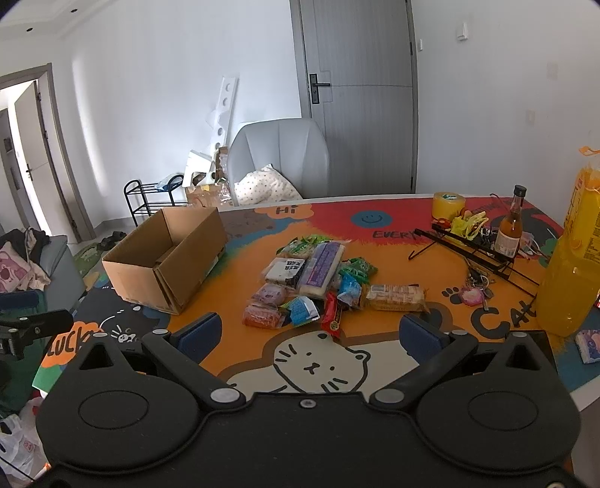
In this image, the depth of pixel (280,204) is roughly 77 cm.
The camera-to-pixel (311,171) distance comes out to 122 cm.
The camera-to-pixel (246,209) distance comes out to 76 cm.
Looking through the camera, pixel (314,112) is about 193 cm away.
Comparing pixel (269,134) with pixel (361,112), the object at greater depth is pixel (361,112).
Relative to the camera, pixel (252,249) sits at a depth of 58 cm.
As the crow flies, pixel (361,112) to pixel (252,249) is 176 cm.
